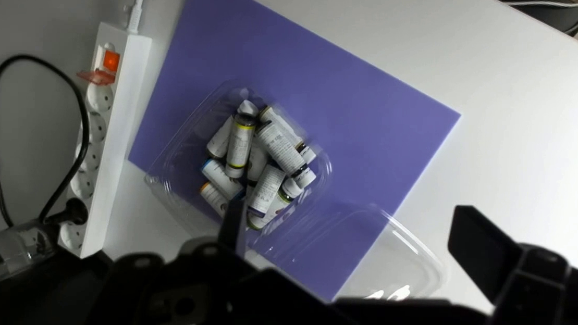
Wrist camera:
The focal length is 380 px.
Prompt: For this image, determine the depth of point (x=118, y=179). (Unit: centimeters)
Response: 54

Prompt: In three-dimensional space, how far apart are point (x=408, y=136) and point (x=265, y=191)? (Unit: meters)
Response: 0.16

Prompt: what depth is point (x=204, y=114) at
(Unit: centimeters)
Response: 47

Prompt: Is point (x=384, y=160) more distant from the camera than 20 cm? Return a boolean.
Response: True

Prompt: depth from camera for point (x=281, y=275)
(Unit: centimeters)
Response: 10

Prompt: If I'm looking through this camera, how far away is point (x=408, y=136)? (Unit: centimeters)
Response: 40

